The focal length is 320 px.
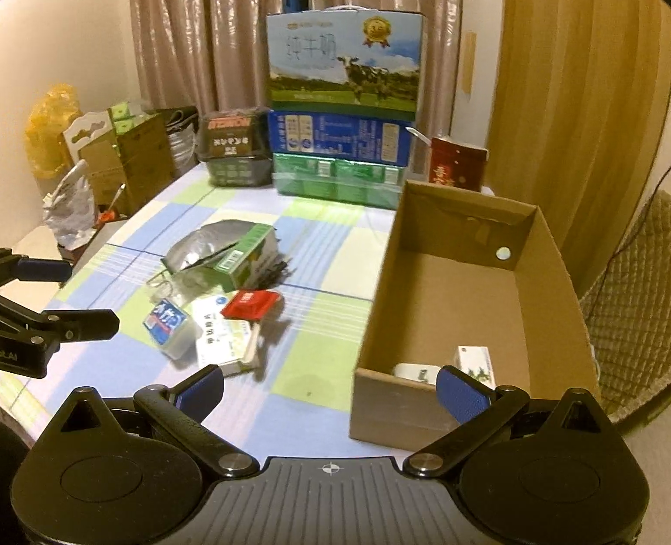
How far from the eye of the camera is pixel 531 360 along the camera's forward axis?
1.173 ft

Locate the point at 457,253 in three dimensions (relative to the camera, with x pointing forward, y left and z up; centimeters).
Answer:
(50.9, -19.8, 3.3)

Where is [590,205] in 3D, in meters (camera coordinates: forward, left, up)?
(0.668, -0.683, 0.192)

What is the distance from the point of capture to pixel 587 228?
2.336ft

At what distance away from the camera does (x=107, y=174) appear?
3.546ft

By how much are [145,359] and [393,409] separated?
1.074 ft

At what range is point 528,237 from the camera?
447 mm

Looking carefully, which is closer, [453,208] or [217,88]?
[453,208]

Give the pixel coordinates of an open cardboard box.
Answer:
[375,329]

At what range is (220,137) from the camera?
63.1cm

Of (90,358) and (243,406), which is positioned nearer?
(243,406)

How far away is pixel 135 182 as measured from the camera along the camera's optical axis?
1179 millimetres

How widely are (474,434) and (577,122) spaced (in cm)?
83.0

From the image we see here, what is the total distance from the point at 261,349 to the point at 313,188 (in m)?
0.378

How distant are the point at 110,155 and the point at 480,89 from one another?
1.340m

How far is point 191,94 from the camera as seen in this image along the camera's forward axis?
4.992ft

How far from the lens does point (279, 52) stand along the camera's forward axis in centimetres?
48.7

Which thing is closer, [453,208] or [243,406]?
[243,406]
